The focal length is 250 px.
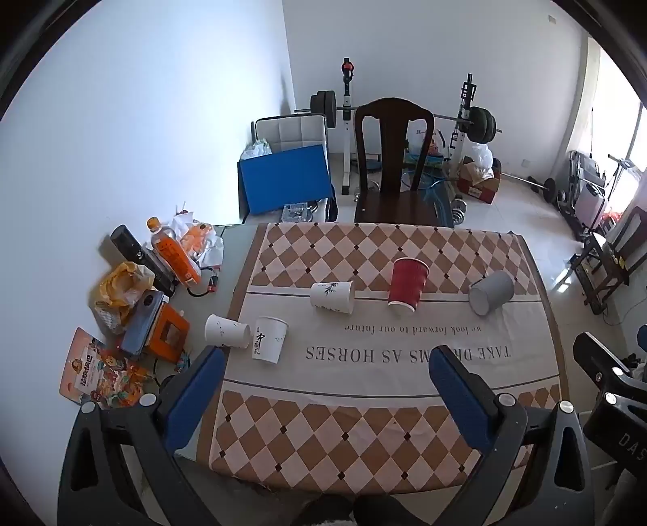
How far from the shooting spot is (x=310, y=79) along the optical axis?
1726 mm

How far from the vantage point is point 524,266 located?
0.599 metres

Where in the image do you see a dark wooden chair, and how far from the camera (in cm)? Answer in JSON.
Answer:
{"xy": [394, 162], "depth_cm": 121.7}

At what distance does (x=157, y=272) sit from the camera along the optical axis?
1.850 ft

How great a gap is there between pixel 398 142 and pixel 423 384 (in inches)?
45.75

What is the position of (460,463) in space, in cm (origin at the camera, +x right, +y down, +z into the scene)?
(27.2, 38.0, 33.5)

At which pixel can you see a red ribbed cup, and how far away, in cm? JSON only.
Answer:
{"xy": [407, 285], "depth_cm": 51.7}

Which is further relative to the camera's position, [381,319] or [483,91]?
[483,91]

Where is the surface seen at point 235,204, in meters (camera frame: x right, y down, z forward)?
(-0.442, -0.344, 1.134)

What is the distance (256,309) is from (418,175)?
1.176m

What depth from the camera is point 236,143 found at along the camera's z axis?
1.049 meters

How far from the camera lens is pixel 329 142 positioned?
2215 mm

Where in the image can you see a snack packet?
(99, 370)

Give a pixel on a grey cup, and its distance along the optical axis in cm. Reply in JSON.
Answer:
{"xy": [491, 291], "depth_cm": 47.6}

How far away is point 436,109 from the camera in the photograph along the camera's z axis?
1759 mm

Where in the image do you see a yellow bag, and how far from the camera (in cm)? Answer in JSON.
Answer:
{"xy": [121, 283], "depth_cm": 44.0}

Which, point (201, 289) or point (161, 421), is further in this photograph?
point (201, 289)

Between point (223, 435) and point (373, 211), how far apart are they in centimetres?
119.1

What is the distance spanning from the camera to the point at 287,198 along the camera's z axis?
1.218 m

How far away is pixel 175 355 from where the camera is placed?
49.7 centimetres

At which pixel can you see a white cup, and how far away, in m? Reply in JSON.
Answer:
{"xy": [270, 339], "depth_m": 0.479}

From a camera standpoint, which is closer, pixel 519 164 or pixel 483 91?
pixel 483 91

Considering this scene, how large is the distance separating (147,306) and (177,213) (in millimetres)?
380
